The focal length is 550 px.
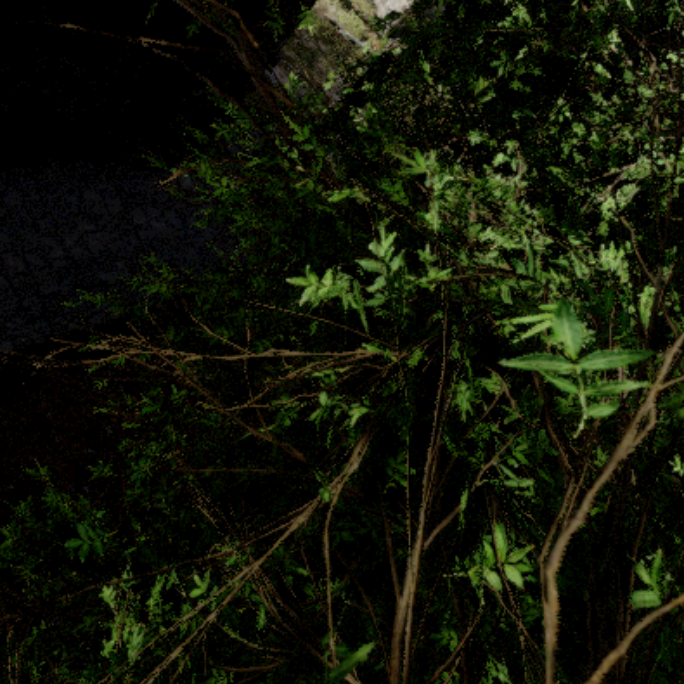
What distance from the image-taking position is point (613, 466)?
83 cm

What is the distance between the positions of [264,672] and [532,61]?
10.4 ft

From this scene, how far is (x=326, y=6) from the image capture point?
61.2 ft

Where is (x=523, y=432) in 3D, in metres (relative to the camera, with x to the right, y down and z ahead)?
(0.43, 0.20, 1.37)

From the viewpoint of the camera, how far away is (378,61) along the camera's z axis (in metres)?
5.92

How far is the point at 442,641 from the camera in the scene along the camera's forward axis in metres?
1.39

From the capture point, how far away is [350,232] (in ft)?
4.78

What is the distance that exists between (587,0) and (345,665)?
402 centimetres

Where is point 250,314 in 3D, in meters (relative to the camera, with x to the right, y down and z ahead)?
(-0.24, -0.08, 1.46)

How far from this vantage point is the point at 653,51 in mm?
3661

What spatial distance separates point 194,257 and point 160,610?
389 inches

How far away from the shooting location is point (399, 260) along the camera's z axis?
1198mm

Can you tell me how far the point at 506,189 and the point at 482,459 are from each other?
125cm

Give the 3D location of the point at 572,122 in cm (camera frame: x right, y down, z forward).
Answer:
(131, -127, 309)

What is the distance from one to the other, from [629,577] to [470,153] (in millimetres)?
2889

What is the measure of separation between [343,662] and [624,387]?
50cm

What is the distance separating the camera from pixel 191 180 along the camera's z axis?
11127 mm

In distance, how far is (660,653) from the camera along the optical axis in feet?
3.55
